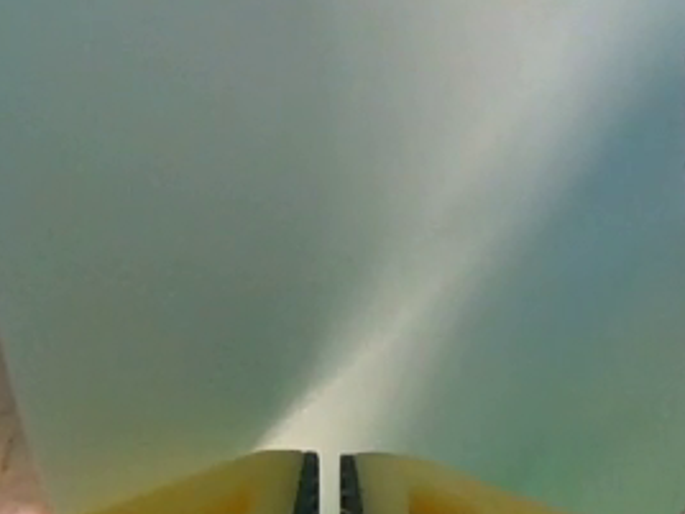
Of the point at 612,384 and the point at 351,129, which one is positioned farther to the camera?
the point at 612,384

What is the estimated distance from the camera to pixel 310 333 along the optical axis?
4.32 inches

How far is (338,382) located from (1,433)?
0.040 meters

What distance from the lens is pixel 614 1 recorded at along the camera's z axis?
11.6 cm

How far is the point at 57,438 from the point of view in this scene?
94mm

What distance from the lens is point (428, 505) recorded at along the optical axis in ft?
0.267

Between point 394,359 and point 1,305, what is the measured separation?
52 mm

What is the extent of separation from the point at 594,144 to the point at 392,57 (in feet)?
0.129

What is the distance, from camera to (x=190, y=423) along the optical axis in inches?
4.12

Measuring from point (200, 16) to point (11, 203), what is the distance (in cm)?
2.2

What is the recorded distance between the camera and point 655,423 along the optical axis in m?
0.171

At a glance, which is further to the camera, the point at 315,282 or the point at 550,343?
the point at 550,343

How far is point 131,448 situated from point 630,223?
0.076m

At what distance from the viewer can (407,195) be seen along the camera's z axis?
0.109 metres

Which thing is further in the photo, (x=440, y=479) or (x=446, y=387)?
(x=446, y=387)

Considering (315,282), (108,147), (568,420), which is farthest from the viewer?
(568,420)

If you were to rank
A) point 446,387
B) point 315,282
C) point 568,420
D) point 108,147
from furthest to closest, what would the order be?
point 568,420 → point 446,387 → point 315,282 → point 108,147

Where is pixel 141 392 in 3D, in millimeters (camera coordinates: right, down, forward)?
(-19, 13, 98)

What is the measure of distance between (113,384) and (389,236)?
34mm

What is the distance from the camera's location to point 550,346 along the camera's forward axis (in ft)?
0.464

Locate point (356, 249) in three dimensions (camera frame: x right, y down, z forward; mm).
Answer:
(1, -1, 108)

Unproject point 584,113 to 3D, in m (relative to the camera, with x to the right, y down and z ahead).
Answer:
(0.030, -0.018, 0.122)

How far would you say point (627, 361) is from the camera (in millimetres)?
157
